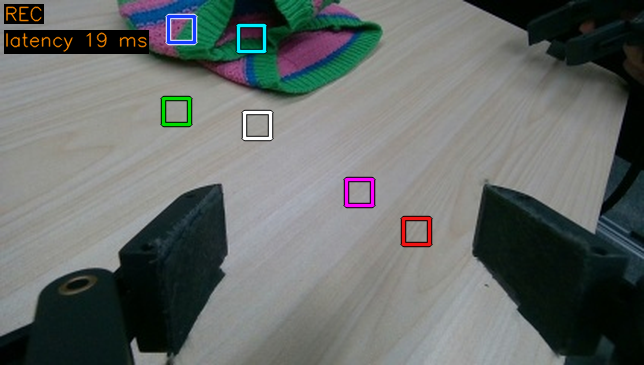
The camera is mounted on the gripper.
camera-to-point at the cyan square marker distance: 0.25 m
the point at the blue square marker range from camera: 0.22 m
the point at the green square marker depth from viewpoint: 0.20 m
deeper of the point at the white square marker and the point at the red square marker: the point at the white square marker
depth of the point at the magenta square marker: 0.19 m
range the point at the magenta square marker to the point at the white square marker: 0.08 m
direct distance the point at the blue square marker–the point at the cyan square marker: 0.05 m
